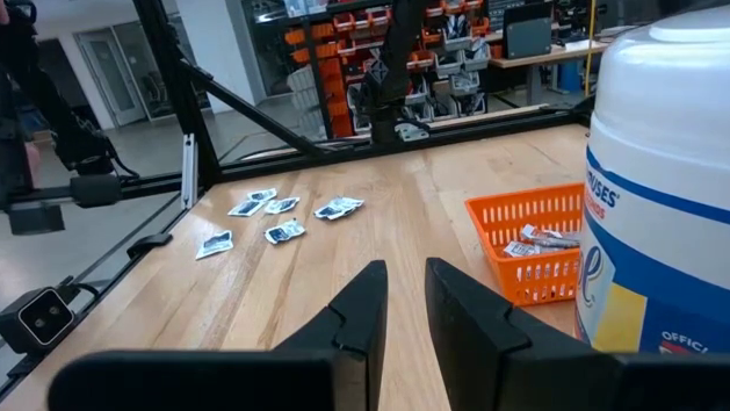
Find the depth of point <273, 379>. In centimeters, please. 3.5 centimeters
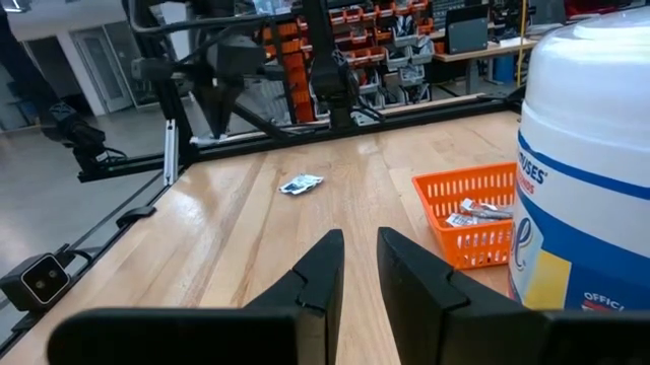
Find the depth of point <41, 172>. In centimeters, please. 397.7 centimeters
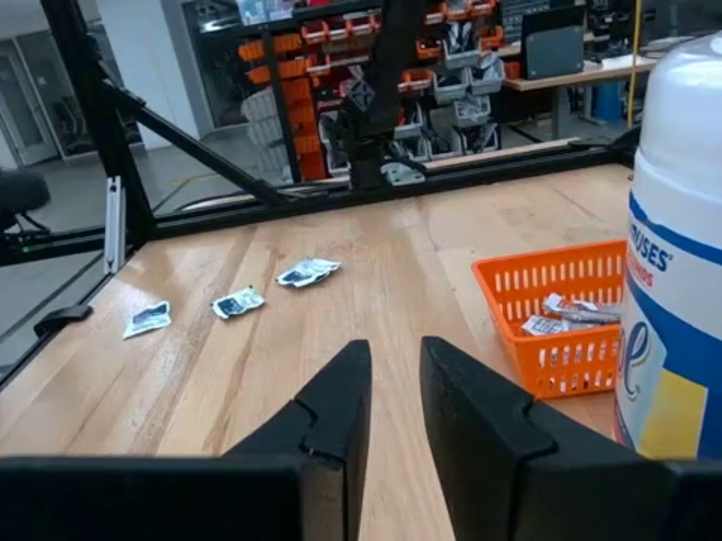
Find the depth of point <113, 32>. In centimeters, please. 423.1 centimeters
